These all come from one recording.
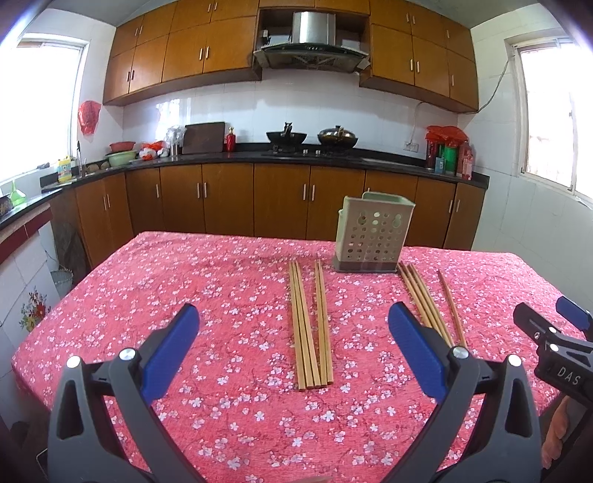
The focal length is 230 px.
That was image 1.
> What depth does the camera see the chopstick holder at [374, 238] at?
0.39 m
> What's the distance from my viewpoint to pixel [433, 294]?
0.35 m
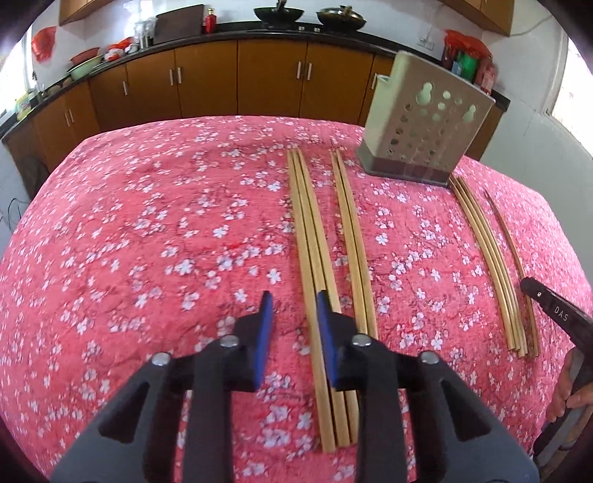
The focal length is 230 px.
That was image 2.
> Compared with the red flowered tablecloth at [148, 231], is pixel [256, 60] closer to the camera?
No
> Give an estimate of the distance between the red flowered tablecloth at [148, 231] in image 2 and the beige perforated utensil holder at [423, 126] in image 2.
0.27 m
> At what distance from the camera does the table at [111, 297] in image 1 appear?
0.27 m
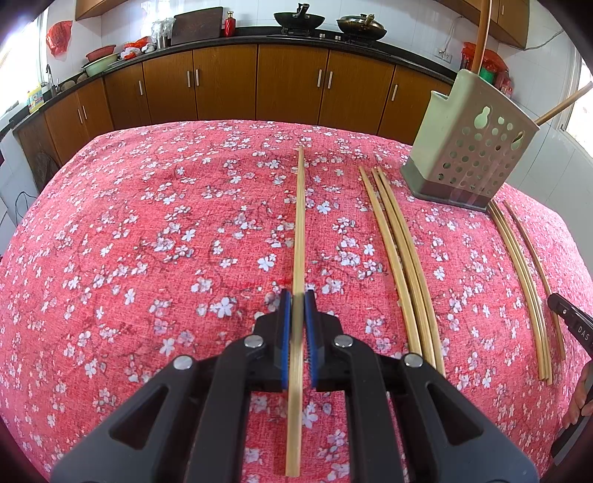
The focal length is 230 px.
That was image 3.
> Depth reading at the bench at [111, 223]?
0.14 m
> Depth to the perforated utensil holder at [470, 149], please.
0.15 m
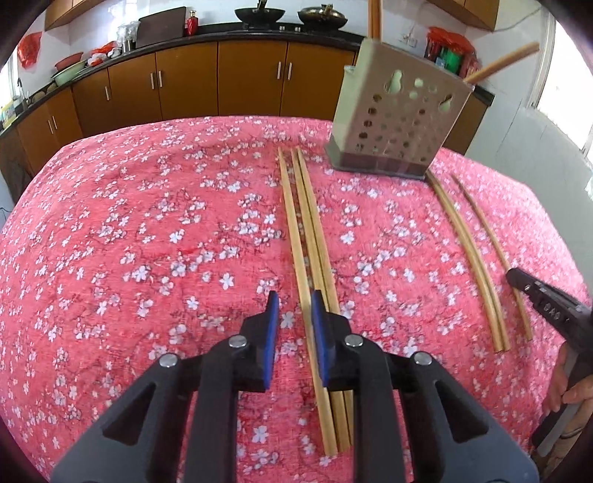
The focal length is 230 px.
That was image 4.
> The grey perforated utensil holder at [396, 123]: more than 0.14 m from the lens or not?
Yes
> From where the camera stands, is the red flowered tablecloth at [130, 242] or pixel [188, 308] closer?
Pixel [188, 308]
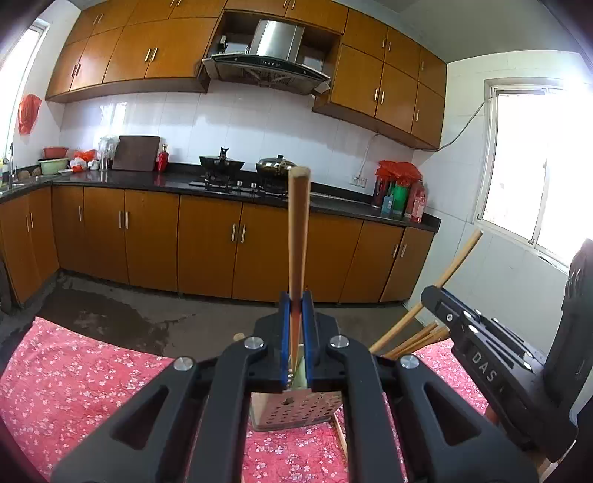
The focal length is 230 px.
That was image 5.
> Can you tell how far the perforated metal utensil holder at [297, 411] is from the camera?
0.24 m
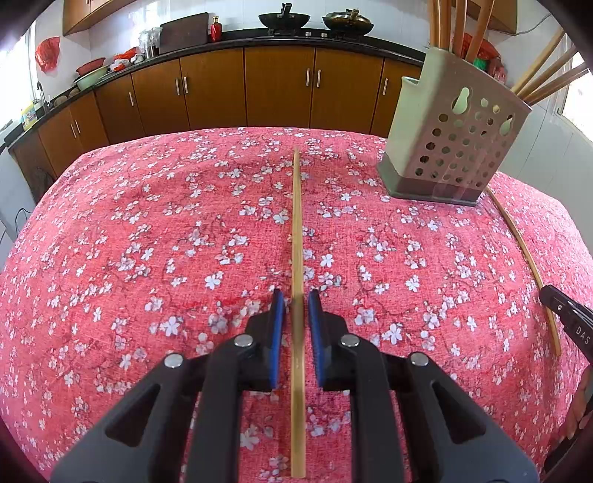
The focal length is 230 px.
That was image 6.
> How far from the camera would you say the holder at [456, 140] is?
0.14 m
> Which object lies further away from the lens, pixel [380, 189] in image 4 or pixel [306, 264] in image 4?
Pixel [380, 189] in image 4
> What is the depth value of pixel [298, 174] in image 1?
1.45 m
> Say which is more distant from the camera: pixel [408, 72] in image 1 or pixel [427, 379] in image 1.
Pixel [408, 72] in image 1
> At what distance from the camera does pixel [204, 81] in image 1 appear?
1.51 m
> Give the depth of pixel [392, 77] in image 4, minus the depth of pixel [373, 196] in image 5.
-1.81 m
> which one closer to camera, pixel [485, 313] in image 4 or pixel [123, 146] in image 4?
Pixel [485, 313] in image 4
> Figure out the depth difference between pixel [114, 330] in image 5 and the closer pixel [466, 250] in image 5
0.78 m
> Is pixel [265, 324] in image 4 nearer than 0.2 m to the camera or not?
Yes
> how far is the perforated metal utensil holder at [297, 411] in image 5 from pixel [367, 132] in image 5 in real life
2.08 m
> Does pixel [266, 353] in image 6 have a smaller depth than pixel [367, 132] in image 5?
Yes
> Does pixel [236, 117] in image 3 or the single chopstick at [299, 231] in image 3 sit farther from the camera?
Pixel [236, 117] in image 3
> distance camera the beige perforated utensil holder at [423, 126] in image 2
0.18 m
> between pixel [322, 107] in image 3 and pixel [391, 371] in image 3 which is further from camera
Pixel [322, 107] in image 3
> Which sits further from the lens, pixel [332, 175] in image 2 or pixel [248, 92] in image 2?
Pixel [248, 92] in image 2
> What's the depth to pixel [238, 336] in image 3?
0.11 m
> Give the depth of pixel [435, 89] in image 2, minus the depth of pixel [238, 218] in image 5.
-1.14 m
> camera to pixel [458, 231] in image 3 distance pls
0.18 m
